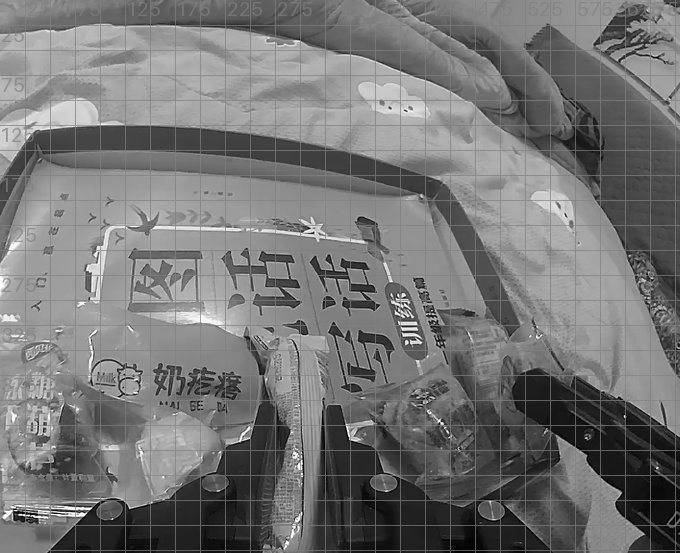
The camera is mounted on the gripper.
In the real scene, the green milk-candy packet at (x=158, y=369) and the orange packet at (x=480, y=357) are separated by 6.4 inches, point to point.
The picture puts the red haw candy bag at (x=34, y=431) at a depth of 2.7 inches.
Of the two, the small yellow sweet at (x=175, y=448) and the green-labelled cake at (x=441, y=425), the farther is the green-labelled cake.
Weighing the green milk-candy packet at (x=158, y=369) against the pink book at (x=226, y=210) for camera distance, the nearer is the green milk-candy packet.
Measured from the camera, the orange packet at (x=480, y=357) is 7.2 inches away.
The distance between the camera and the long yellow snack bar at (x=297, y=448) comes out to 3.8 inches.
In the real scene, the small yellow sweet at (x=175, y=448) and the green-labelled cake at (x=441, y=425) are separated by 4.2 inches, point to point.
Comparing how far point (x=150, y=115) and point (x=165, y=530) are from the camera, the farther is point (x=150, y=115).
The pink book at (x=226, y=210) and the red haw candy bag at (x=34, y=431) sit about 6.1 inches from each other.
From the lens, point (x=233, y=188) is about 8.2 inches away.
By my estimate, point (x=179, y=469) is 3.4 inches from the camera.
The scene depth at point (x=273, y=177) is 8.9 inches.
